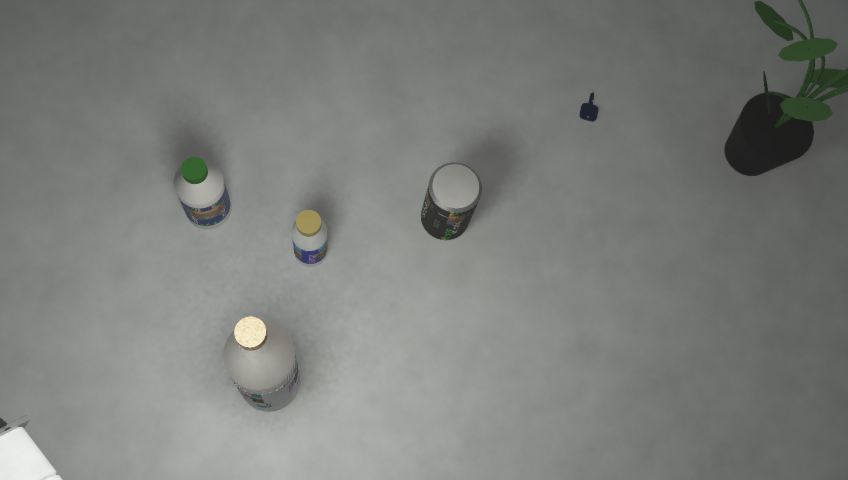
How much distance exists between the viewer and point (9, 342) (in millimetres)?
1183

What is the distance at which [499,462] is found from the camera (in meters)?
1.195

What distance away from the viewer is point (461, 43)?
53.84 inches

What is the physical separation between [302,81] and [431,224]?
0.284 meters

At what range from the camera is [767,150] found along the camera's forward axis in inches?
49.53

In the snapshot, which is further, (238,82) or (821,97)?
(238,82)

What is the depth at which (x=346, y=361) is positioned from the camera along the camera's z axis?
1.215m

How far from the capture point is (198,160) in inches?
44.42

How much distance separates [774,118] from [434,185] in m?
0.478

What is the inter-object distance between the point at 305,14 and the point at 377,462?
0.634m

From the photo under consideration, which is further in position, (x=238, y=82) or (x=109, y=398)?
(x=238, y=82)

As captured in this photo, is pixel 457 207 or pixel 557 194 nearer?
pixel 457 207

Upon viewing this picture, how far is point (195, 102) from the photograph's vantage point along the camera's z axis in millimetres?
1302

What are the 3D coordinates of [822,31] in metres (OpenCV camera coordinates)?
(0.599, -0.313, 1.430)

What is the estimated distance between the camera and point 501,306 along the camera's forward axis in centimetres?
125.6

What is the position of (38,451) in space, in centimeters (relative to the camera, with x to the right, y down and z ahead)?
(-36.3, 19.9, 89.7)

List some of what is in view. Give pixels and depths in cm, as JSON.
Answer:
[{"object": "can", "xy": [450, 200], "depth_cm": 116.3}]

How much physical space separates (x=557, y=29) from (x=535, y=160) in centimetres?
21.1
